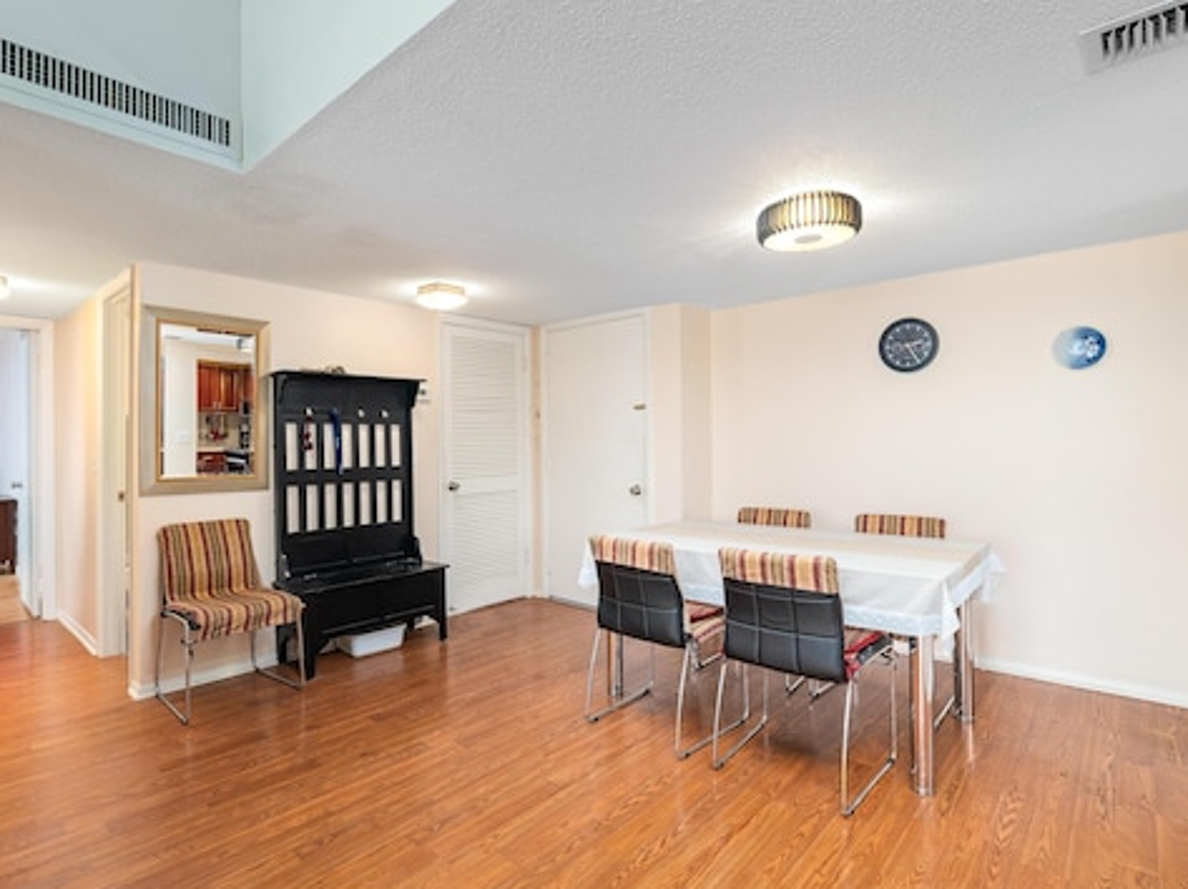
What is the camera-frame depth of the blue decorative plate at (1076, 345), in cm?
342.6
